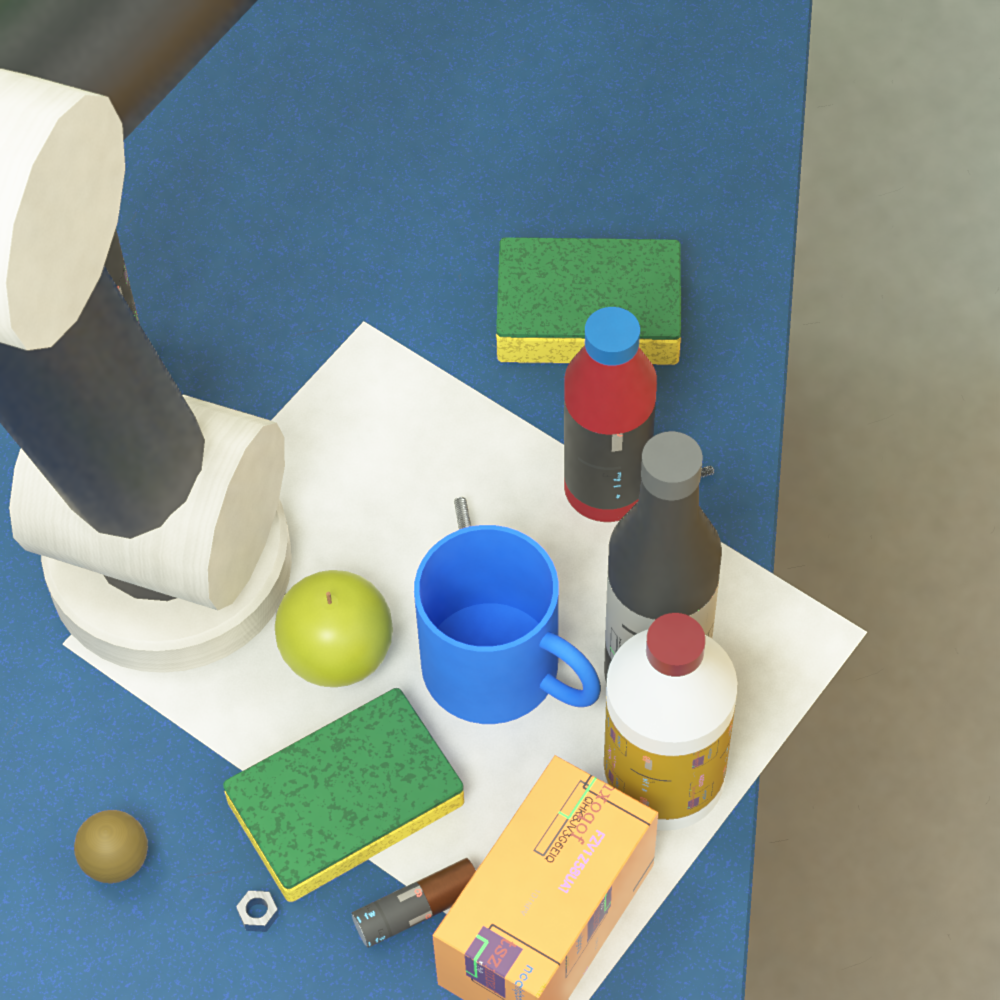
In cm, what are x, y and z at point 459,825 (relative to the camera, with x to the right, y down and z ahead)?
(-2.3, 18.1, 141.6)

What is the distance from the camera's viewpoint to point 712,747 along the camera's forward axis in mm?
1338

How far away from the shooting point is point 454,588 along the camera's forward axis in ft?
4.779

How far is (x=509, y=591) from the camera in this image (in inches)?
57.77

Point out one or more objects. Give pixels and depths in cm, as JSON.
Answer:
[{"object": "ball", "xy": [110, 846], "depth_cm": 137.3}]

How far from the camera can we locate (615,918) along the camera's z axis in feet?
4.508

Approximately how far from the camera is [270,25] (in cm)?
172.1

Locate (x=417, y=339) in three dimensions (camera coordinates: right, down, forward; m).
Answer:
(-0.051, -0.100, 1.586)

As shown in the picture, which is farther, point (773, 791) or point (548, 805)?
point (773, 791)

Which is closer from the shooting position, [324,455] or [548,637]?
[548,637]

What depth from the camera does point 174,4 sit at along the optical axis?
1.122 metres

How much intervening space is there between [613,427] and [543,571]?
0.090 meters

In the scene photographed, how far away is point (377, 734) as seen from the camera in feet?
4.655

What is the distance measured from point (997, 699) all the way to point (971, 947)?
0.247 meters

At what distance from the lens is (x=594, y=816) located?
4.391 ft

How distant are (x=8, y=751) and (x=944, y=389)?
1340 millimetres

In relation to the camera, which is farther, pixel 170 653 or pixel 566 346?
pixel 566 346

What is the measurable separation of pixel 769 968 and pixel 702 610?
0.956 metres
